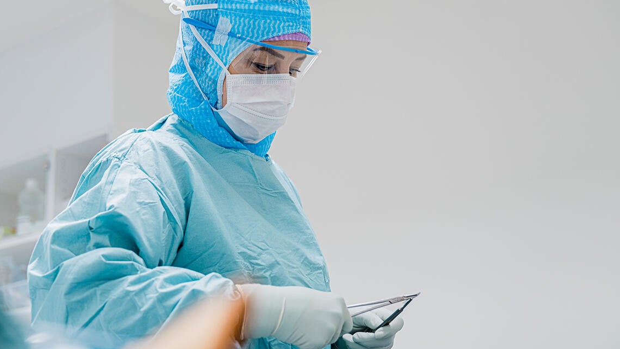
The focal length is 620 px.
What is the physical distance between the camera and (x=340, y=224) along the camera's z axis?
3035mm

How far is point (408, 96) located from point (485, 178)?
1.83 ft

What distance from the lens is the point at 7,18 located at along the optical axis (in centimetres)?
354

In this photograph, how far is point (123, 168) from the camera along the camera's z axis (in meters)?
0.99

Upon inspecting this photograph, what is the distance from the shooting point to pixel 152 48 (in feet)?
11.7

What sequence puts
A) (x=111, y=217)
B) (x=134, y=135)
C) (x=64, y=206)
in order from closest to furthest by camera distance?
(x=111, y=217), (x=134, y=135), (x=64, y=206)

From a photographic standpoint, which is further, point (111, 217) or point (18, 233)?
point (18, 233)

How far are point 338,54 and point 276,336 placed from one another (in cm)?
247

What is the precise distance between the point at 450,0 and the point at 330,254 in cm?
134

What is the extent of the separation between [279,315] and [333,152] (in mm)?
2245

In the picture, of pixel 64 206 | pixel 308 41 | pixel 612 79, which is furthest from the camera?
pixel 64 206

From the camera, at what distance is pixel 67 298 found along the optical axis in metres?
0.84

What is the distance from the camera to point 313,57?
1403 millimetres

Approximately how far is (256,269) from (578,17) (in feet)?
6.81

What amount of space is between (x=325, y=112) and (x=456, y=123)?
2.36 ft

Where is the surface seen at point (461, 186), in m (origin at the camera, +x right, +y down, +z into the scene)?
(0.67, 0.05, 2.72)

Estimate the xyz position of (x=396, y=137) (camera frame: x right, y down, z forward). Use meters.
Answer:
(0.41, -0.18, 2.94)

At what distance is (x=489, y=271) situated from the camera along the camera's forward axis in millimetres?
2563

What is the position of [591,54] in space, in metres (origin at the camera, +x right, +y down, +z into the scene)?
(1.15, -0.49, 2.51)

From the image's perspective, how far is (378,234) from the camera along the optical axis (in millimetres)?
2902

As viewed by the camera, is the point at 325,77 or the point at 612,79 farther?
the point at 325,77

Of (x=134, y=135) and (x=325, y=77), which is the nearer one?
(x=134, y=135)

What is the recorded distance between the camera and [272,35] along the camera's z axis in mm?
1223
